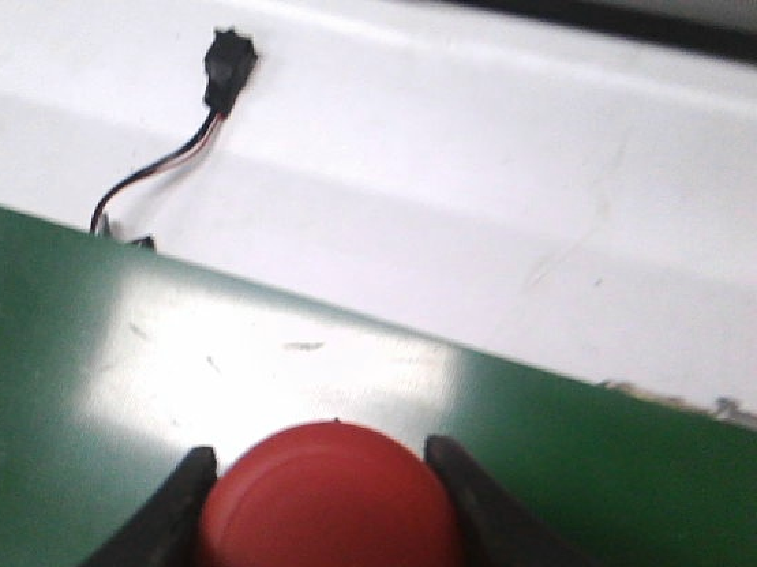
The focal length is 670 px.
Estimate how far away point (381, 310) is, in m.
0.300
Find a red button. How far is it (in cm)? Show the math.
Position in the image: (330, 551)
Endpoints: (199, 538), (458, 538)
Apparent span = 458 − 199 = 259 px
Actual span ≈ 3.4 cm
Depth = focal length × actual span ÷ apparent span = 670 × 3.4 ÷ 259 = 8.8 cm
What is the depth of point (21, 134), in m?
0.354
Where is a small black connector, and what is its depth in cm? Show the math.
Position in the image: (231, 57)
Endpoints: (206, 104), (240, 36)
Apparent span = √((240 − 206)² + (104 − 36)²) = 76 px
Actual span ≈ 3.8 cm
Depth = focal length × actual span ÷ apparent span = 670 × 3.8 ÷ 76 = 33.5 cm
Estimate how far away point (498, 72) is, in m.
0.324
